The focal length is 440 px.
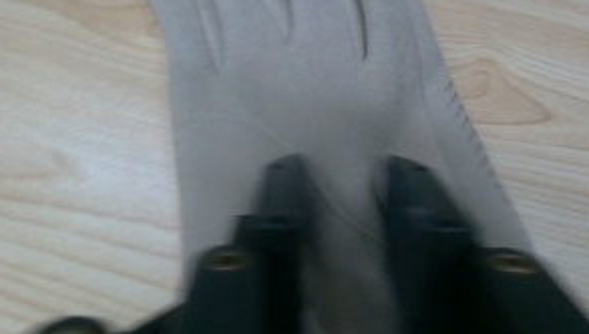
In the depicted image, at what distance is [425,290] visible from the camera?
0.250 feet

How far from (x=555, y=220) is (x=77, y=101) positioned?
0.467 ft

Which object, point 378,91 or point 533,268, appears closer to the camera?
point 533,268

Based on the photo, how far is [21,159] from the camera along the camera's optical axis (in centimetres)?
12.4

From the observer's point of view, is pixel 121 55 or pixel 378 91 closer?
pixel 378 91

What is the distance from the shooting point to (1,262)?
11.0cm

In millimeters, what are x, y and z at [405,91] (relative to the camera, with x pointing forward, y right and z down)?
(114, 29, -20)

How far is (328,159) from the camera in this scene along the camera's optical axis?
10.0 cm

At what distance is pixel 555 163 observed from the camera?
125 mm

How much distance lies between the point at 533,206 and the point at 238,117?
8.4 cm

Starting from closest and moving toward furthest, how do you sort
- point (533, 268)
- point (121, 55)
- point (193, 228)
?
point (533, 268) < point (193, 228) < point (121, 55)

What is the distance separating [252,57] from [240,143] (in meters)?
0.03

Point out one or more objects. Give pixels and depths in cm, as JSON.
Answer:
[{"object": "beige glove", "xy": [298, 63], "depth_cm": 11.9}]

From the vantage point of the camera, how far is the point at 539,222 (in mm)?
116

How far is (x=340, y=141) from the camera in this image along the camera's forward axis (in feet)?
0.34

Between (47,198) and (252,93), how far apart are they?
0.06 m

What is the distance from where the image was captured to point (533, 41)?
5.83 inches

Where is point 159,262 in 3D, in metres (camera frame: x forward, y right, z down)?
(0.111, -0.034, 0.024)
